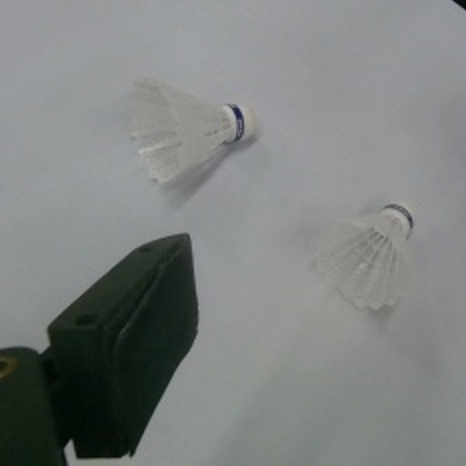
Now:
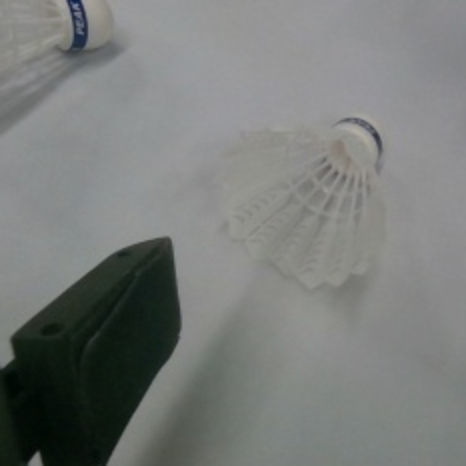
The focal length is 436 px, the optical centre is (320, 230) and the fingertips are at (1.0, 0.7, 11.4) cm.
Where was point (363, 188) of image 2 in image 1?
[398, 249]
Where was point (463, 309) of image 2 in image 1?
[451, 332]
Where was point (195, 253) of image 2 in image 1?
[294, 279]
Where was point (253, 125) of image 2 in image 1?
[333, 197]
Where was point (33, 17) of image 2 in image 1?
[216, 126]
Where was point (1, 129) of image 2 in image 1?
[192, 191]
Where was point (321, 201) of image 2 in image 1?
[370, 253]
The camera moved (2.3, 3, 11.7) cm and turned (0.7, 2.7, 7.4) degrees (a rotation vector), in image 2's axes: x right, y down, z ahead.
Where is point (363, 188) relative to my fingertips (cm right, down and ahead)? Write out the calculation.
In image 1: (398, 249)
Lens distortion: small
Corrected for the turn = (398, 249) rotated by (-0.7, -2.7, -7.4) degrees = (379, 245)
Parallax in y = 245 − 188 = 57 px
Pixels from centre = 245 − 230 = 15 px
Depth = (focal length × move down − pixels from centre × move ahead) ÷ parallax = (436 × 3 − 15 × 11.7) ÷ 57 = (1308 − 175.5) ÷ 57 = 1132.5 ÷ 57 = 19.9 cm
Right of the camera = (x − centre x) × depth ÷ focal length = (363 − 320) × 19.9 ÷ 436 = 2.0 cm
Down from the camera = (y − centre y) × depth ÷ focal length = (188 − 230) × 19.9 ÷ 436 = -1.9 cm
Offset = (right, down, depth) − fingertips = (2.0, -1.9, 19.9) − (1.0, 0.7, 11.4) = (1.0, -2.6, 8.5) cm
Between the fingers? no
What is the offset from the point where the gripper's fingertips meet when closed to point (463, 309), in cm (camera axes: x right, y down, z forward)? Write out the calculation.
In image 1: (451, 332)
Lens distortion: small
Corrected for the turn = (451, 332) rotated by (-0.7, -2.7, -7.4) degrees = (441, 320)
Parallax in x = 441 − 463 = -22 px
Pixels from centre = 441 − 320 = 121 px
Depth = (focal length × move right − pixels from centre × move ahead) ÷ parallax = (436 × 2.3 − 121 × 11.7) ÷ (-22) = (1002.8 − 1415.7) ÷ (-22) = -412.9 ÷ (-22) = 18.8 cm
Right of the camera = (x − centre x) × depth ÷ focal length = (463 − 320) × 18.8 ÷ 436 = 6.2 cm
Down from the camera = (y − centre y) × depth ÷ focal length = (309 − 230) × 18.8 ÷ 436 = 3.4 cm
Offset = (right, down, depth) − fingertips = (6.2, 3.4, 18.8) − (1.0, 0.7, 11.4) = (5.2, 2.7, 7.4) cm
Between the fingers? no
